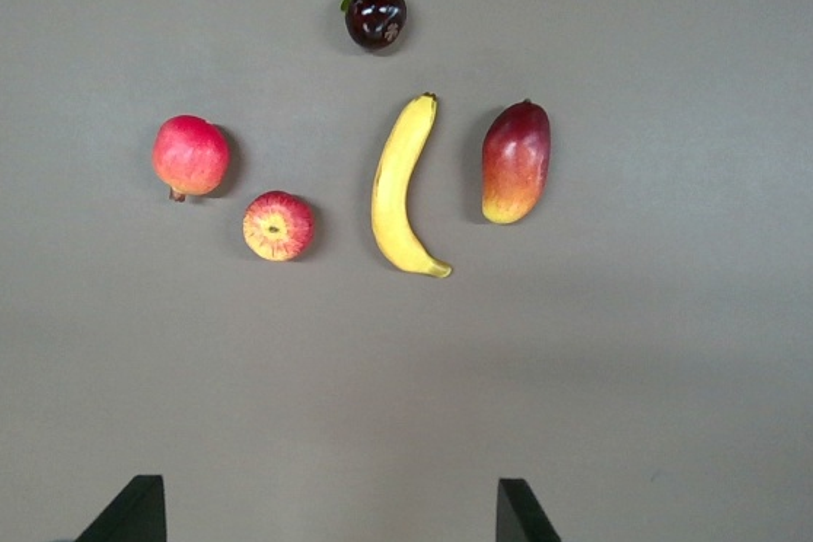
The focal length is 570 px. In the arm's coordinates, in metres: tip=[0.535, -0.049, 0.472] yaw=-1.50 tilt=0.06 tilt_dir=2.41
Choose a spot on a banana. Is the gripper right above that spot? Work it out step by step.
Banana: at (395, 236)
Where the gripper would land: (376, 293)
Error right in the picture ~ 0.023 m
Error up in the picture ~ 0.065 m
Picture right, in the arm's axes = (cos(yaw), sin(yaw)) = (cos(-1.50), sin(-1.50)) = (0.071, -0.997)
Picture up, in the arm's axes = (-sin(yaw), cos(yaw)) = (0.997, 0.071)
Move = error right * picture right + error up * picture up = 0.023 * (0.071, -0.997) + 0.065 * (0.997, 0.071) = (0.066, -0.018) m
Target = tip + move = (0.535, -0.049) + (0.066, -0.018) = (0.601, -0.067) m
Distance to move = sqrt(0.066**2 + (-0.018)**2) = 0.068 m
Lined up (within 0.02 m)? 0.068 >= 0.02, so no
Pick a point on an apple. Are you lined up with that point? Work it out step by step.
Apple: at (279, 223)
Where the gripper would land: (376, 293)
Error right in the picture ~ -0.093 m
Error up in the picture ~ 0.082 m
Picture right, in the arm's axes = (cos(yaw), sin(yaw)) = (cos(-1.50), sin(-1.50)) = (0.071, -0.997)
Picture up, in the arm's axes = (-sin(yaw), cos(yaw)) = (0.997, 0.071)
Move = error right * picture right + error up * picture up = -0.093 * (0.071, -0.997) + 0.082 * (0.997, 0.071) = (0.075, 0.099) m
Target = tip + move = (0.535, -0.049) + (0.075, 0.099) = (0.610, 0.050) m
Distance to move = sqrt(0.075**2 + 0.099**2) = 0.124 m
Lined up (within 0.02 m)? 0.124 >= 0.02, so no
